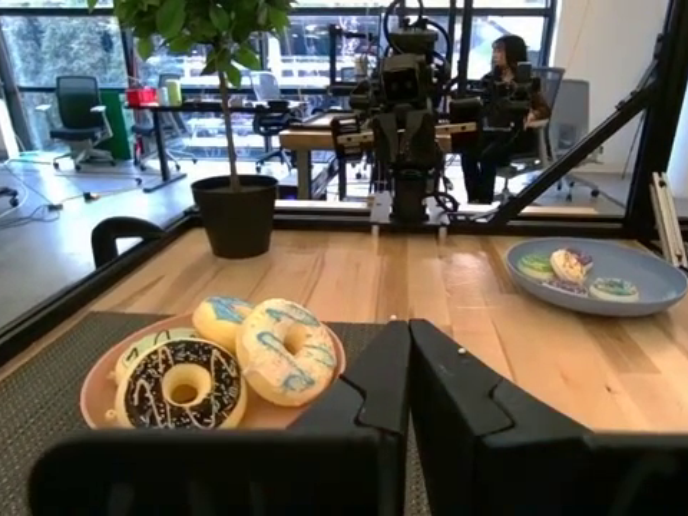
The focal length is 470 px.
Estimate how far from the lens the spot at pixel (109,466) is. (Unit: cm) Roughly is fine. 4 centimeters
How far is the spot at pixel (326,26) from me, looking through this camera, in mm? 3812 millimeters
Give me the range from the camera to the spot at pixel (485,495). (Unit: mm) 55 millimeters
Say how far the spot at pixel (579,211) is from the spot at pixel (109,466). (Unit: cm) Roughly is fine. 90 centimeters
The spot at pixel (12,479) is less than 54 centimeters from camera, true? yes
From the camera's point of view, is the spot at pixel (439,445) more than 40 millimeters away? yes
